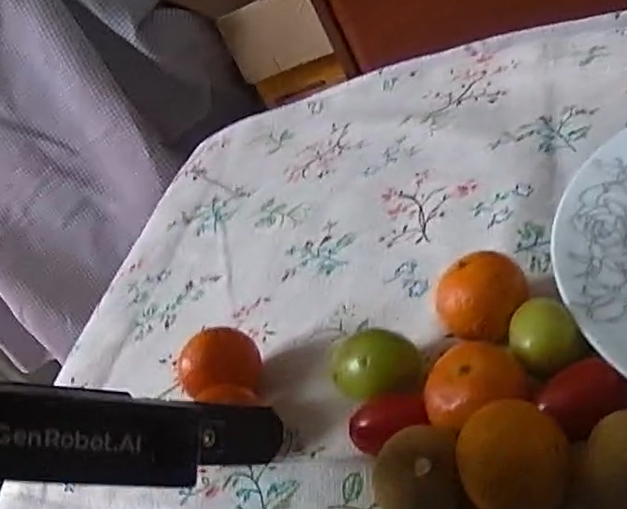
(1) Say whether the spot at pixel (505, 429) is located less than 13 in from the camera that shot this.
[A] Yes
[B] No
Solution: A
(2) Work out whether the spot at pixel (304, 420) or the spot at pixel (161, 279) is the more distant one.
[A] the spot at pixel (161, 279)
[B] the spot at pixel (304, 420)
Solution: A
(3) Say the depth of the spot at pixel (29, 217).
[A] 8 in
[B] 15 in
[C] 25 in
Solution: C
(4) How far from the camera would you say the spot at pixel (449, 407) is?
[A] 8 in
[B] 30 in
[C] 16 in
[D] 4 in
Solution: A
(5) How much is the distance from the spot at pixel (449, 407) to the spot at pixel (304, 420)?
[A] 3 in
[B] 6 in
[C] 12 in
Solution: A
